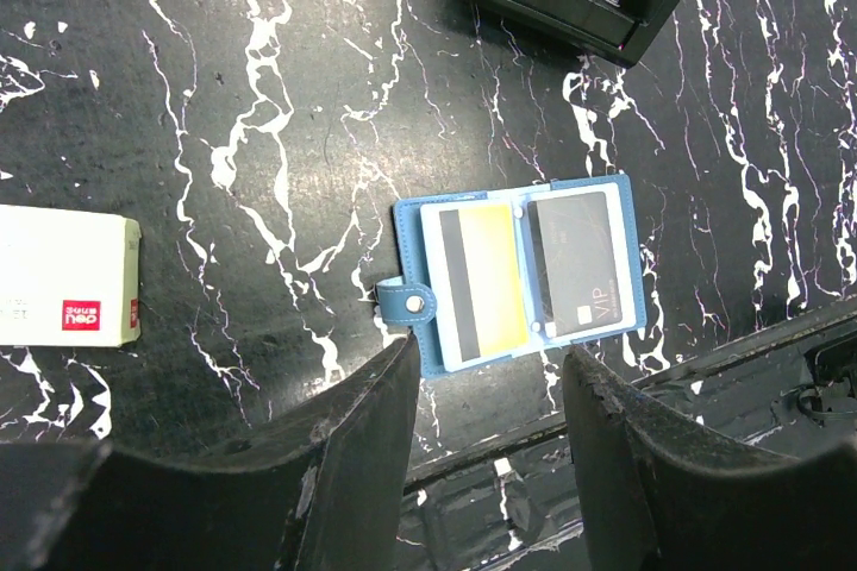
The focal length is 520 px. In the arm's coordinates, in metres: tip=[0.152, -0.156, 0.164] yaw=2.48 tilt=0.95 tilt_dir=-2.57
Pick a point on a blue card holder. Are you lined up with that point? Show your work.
Blue card holder: pixel (408, 302)
Where the gripper would land, going straight down: (382, 323)
Error right in the picture ≈ 0.011 m
Error up in the picture ≈ 0.011 m
Picture right, in the arm's axes = (cos(yaw), sin(yaw)) = (cos(2.48), sin(2.48)) = (-0.789, 0.614)
Picture up, in the arm's axes = (-sin(yaw), cos(yaw)) = (-0.614, -0.789)
Move = error right × picture right + error up × picture up = 0.011 × (-0.789, 0.614) + 0.011 × (-0.614, -0.789) = (-0.015, -0.002) m
Target = tip + move = (0.152, -0.156) + (-0.015, -0.002) = (0.137, -0.158) m
Distance to move = √((-0.015)² + (-0.002)²) = 0.015 m
Lined up (within 0.02 m)? 0.015 < 0.02, so yes
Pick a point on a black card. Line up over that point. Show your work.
Black card: pixel (569, 219)
Where the gripper would land, going straight down: (382, 323)
Error right in the picture ≈ 0.116 m
Error up in the picture ≈ 0.061 m
Picture right, in the arm's axes = (cos(yaw), sin(yaw)) = (cos(2.48), sin(2.48)) = (-0.789, 0.614)
Picture up, in the arm's axes = (-sin(yaw), cos(yaw)) = (-0.614, -0.789)
Move = error right × picture right + error up × picture up = 0.116 × (-0.789, 0.614) + 0.061 × (-0.614, -0.789) = (-0.129, 0.023) m
Target = tip + move = (0.152, -0.156) + (-0.129, 0.023) = (0.023, -0.133) m
Distance to move = √((-0.129)² + 0.023²) = 0.131 m
Lined up already (within 0.02 m)? 0.131 ≥ 0.02, so no
